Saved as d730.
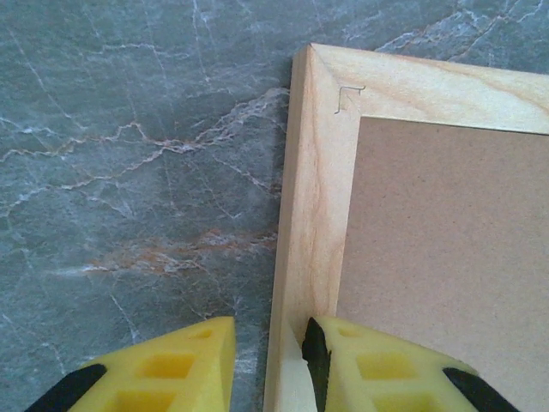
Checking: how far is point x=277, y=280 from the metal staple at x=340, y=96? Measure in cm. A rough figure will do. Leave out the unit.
5
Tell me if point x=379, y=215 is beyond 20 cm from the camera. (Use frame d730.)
No.
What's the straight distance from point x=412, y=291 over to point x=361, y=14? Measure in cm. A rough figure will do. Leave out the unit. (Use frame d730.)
8
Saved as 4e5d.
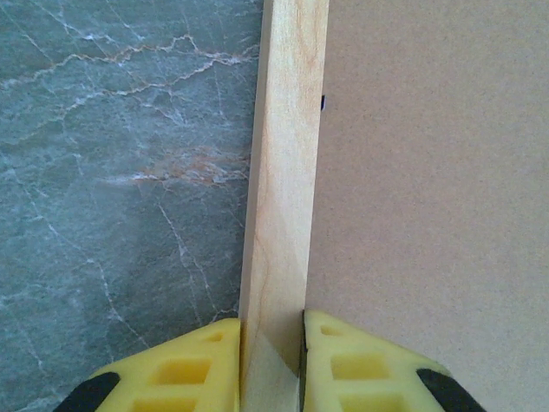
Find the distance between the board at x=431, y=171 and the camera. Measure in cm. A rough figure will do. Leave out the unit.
12
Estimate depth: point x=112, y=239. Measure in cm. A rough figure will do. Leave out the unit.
9
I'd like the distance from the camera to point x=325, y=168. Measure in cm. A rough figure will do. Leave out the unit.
11
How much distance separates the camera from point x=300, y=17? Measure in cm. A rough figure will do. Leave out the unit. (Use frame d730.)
9
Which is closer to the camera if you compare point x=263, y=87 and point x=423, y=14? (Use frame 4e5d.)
point x=263, y=87
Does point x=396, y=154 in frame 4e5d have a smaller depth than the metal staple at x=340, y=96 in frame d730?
No.
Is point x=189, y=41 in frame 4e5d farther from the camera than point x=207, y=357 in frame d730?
Yes.
